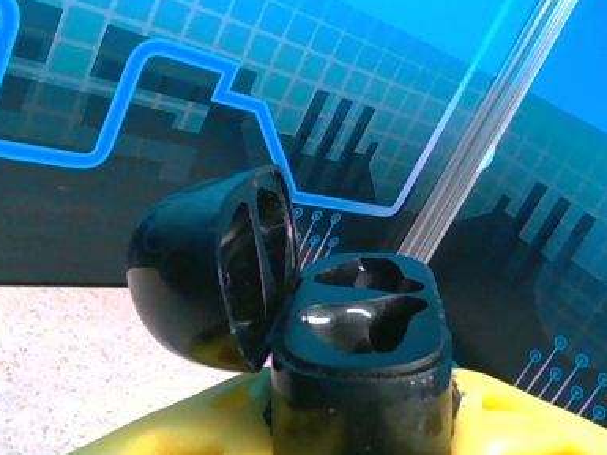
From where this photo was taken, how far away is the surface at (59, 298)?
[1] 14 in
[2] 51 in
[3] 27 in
[3]
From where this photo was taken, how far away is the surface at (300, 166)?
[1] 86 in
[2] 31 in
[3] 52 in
[2]
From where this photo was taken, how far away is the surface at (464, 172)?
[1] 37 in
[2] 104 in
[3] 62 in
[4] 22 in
[1]
